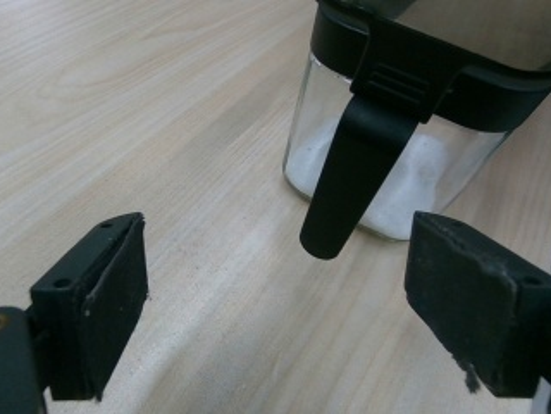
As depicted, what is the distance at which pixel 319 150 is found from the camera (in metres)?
0.150

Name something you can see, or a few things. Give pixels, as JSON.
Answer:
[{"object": "jar", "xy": [400, 173]}]

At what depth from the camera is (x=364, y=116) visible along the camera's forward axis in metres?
0.103

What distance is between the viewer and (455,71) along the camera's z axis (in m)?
0.093

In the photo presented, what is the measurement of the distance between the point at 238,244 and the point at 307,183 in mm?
40

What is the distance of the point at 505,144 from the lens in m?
0.226

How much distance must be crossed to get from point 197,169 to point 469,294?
130 mm

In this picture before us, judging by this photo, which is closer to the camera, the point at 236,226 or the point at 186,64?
the point at 236,226

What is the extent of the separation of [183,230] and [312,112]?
71mm

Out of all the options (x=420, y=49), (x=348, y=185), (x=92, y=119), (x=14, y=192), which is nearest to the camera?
(x=420, y=49)

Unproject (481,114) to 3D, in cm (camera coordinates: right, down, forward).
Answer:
(5.8, -2.6, 11.0)

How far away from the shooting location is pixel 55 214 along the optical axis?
5.86 inches

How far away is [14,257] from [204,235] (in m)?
0.073

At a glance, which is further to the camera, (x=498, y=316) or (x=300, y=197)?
(x=300, y=197)

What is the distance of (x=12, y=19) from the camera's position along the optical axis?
0.231 m

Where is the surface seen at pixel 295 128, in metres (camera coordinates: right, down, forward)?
(0.008, -0.032, 0.155)

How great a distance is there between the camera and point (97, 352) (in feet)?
0.217

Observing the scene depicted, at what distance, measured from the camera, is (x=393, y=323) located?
147mm
